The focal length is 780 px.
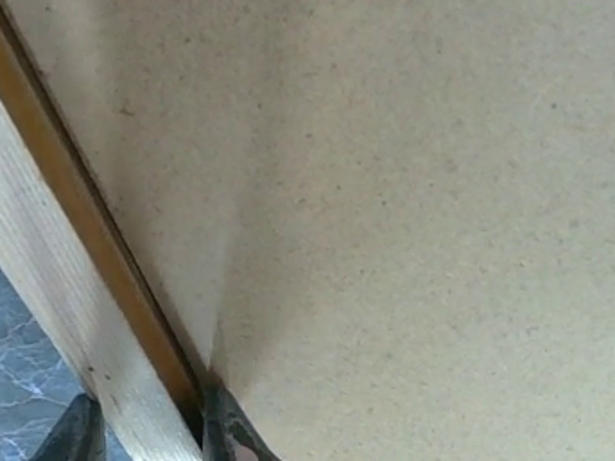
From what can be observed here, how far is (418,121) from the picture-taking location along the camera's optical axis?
113 millimetres

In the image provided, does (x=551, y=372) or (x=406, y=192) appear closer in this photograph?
(x=406, y=192)

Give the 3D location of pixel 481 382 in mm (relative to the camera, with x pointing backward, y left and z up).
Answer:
(-146, -31, -28)

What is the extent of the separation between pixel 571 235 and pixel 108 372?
81 mm

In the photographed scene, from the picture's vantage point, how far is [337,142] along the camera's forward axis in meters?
0.116

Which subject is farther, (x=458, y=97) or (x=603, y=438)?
(x=603, y=438)

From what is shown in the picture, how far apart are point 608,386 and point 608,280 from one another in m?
0.025

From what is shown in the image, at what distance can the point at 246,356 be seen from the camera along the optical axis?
0.471 ft

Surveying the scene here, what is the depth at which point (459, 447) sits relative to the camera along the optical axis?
0.158 m

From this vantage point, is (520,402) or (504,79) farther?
(520,402)

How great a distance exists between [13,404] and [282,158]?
0.302 ft

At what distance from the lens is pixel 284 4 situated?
4.06 inches

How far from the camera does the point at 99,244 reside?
0.407 ft

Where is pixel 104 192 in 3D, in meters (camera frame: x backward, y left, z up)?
(-0.122, 0.032, 0.006)

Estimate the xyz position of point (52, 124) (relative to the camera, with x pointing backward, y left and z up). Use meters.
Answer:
(-0.114, 0.038, 0.016)

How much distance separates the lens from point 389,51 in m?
0.107

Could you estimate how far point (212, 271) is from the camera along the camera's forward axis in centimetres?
13.2

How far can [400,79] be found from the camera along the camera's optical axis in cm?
11.0

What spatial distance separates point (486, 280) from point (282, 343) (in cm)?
3.7
